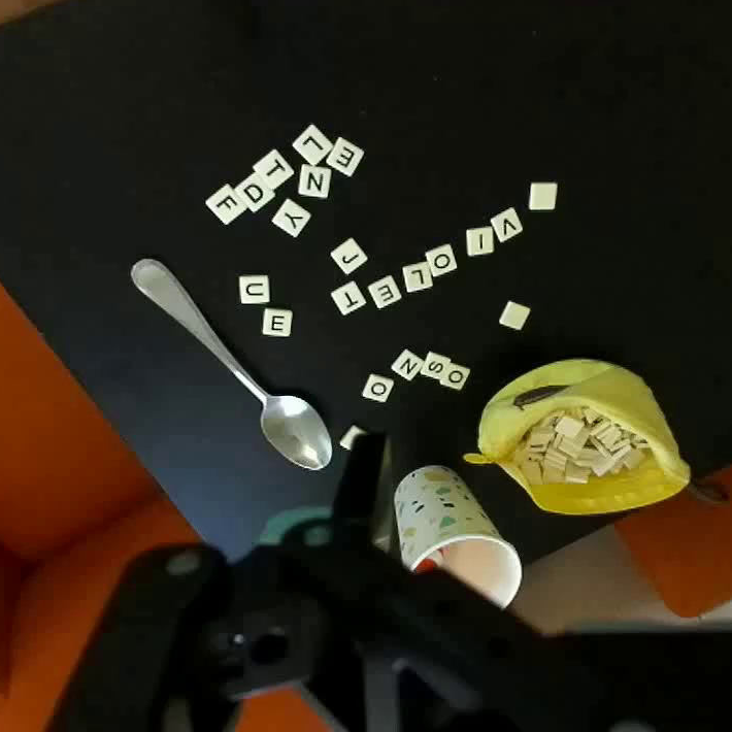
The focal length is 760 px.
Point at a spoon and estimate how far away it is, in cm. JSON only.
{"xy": [229, 356], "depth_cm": 53.5}
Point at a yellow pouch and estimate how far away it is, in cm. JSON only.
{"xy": [614, 496], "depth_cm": 63.0}
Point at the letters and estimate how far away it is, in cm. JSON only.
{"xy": [385, 292], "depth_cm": 54.5}
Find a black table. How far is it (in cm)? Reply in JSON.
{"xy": [676, 277], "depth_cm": 60.3}
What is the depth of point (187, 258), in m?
0.501
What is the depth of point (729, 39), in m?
0.524
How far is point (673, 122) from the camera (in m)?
0.542
